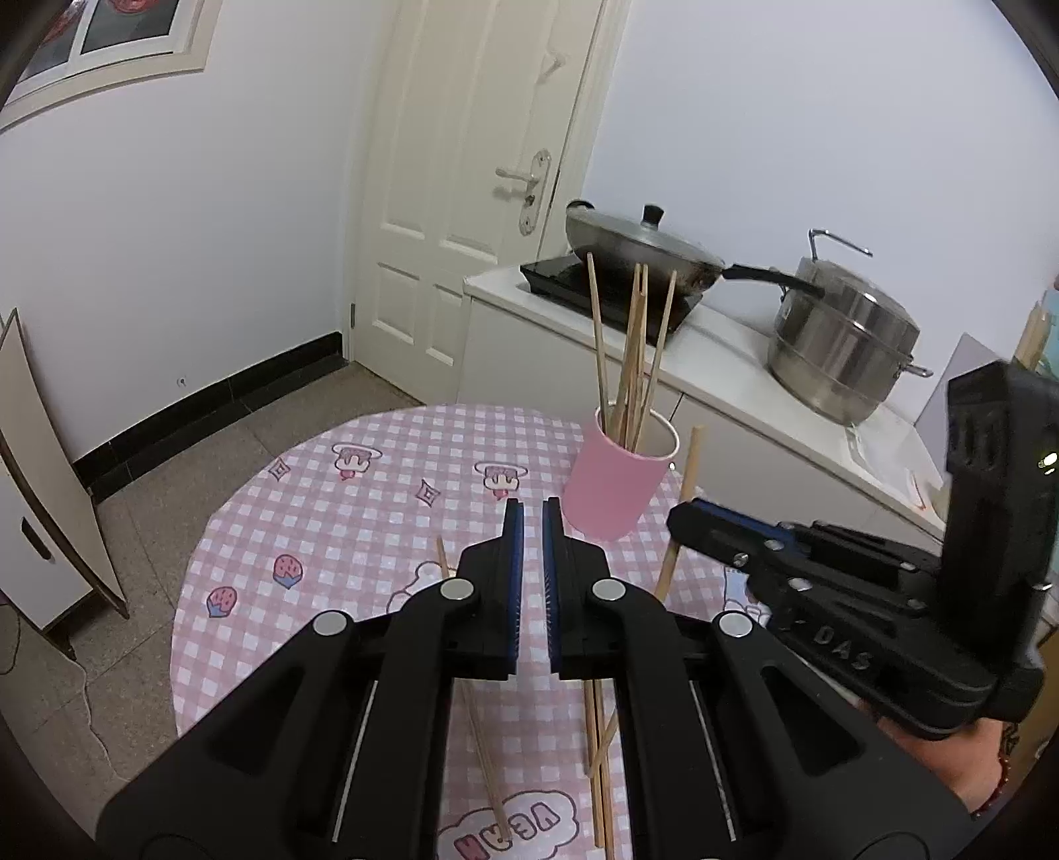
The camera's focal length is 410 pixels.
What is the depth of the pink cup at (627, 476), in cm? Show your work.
Actual span ≈ 7.5 cm
Edge pixels: (580, 451), (655, 492)
Apparent span = sqrt((655 - 580)^2 + (492 - 451)^2) = 85 px
Distance = focal length * actual span / apparent span = 410 * 7.5 / 85 = 36.2 cm
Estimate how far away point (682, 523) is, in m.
0.156
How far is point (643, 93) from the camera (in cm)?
75.8
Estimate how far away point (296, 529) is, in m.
0.297
